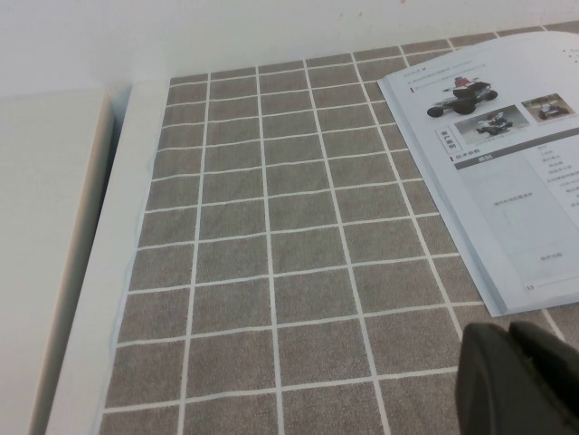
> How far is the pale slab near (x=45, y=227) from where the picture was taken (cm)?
40.5 cm
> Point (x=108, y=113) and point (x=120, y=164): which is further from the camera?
Point (x=108, y=113)
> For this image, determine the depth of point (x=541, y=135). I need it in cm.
39.6 cm
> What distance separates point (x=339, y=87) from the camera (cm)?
51.8 cm
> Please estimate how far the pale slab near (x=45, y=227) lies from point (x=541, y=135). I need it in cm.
36.7 cm
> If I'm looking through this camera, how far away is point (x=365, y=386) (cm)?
27.9 cm
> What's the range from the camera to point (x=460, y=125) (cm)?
43.2 cm
